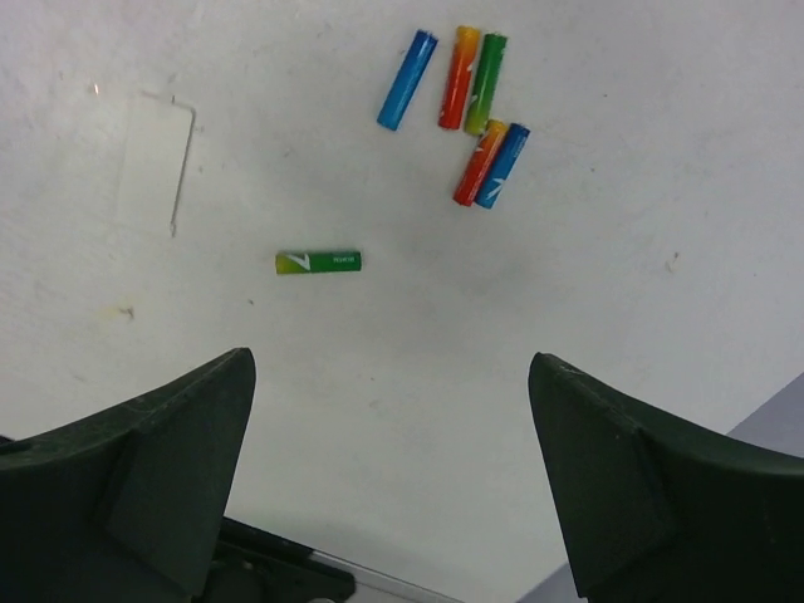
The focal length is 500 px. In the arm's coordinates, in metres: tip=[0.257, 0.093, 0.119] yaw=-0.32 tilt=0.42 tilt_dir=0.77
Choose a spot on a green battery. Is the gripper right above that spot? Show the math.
Green battery: pixel (493, 53)
Going straight down, the gripper lands at: (344, 228)
Error right in the picture ≈ 0.067 m
Error up in the picture ≈ 0.080 m
Picture right, in the arm's axes = (cos(yaw), sin(yaw)) = (cos(-0.32), sin(-0.32)) = (0.949, -0.315)
Picture up, in the arm's axes = (-sin(yaw), cos(yaw)) = (0.315, 0.949)
Move = error right × picture right + error up × picture up = 0.067 × (0.949, -0.315) + 0.080 × (0.315, 0.949) = (0.089, 0.055) m
Target = tip + move = (0.257, 0.093) + (0.089, 0.055) = (0.346, 0.148) m
Distance to move = √(0.089² + 0.055²) = 0.105 m
Lined up (within 0.02 m)? 0.105 ≥ 0.02, so no
